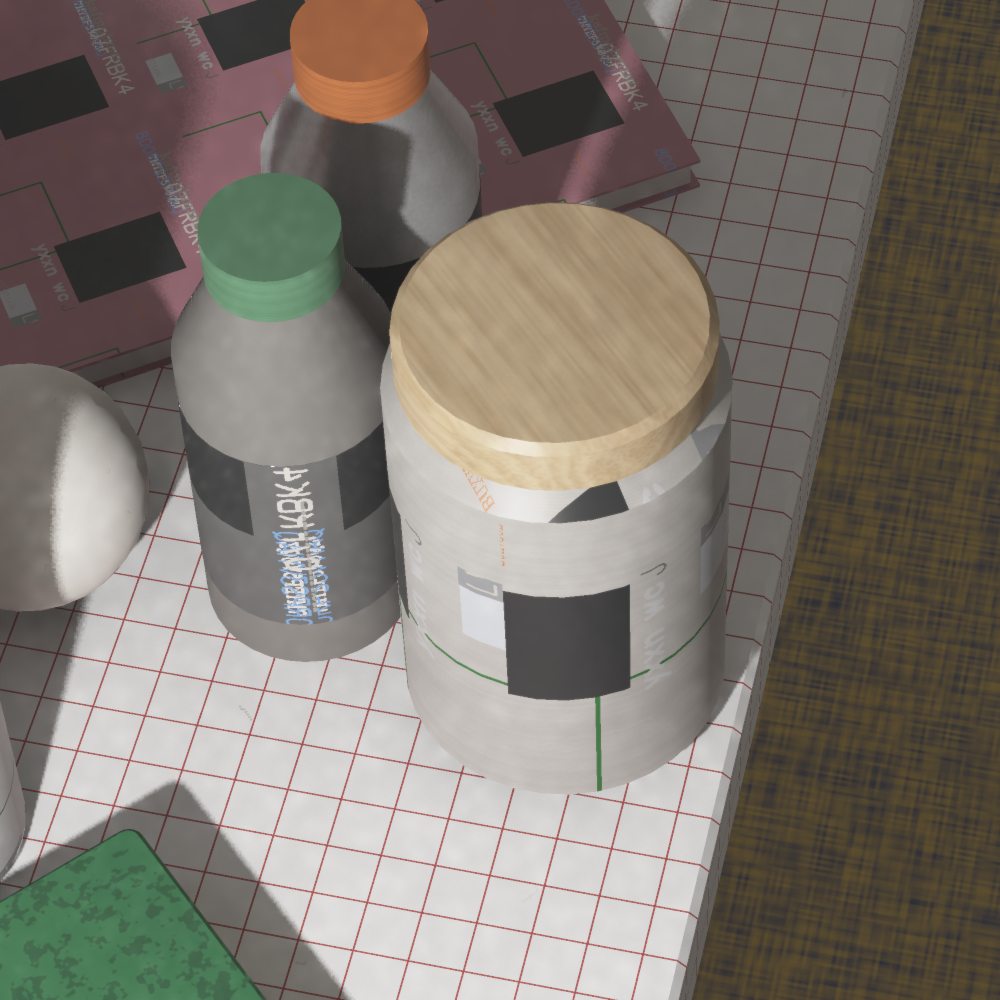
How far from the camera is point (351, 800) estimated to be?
2.813 feet

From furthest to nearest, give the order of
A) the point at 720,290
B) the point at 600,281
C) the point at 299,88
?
the point at 720,290
the point at 299,88
the point at 600,281

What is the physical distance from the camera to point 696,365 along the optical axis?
76.6 centimetres

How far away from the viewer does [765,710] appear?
1.712 m

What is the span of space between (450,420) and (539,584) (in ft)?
0.148

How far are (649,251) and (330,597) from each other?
0.126 meters

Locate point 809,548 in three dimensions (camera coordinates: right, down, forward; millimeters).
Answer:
(143, 22, 1765)

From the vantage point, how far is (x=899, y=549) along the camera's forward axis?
1763 millimetres

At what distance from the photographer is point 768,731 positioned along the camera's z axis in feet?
5.593

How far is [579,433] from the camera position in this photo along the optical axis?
2.484 feet

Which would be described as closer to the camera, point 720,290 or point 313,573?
point 313,573

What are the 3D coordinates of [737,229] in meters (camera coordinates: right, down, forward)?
(0.059, -0.067, 0.955)

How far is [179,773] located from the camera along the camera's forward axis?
33.98 inches

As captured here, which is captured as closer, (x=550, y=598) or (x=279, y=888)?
(x=550, y=598)

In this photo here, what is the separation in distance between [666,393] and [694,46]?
251 mm

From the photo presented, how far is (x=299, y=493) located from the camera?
0.829 meters

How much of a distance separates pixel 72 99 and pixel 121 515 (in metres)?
0.156
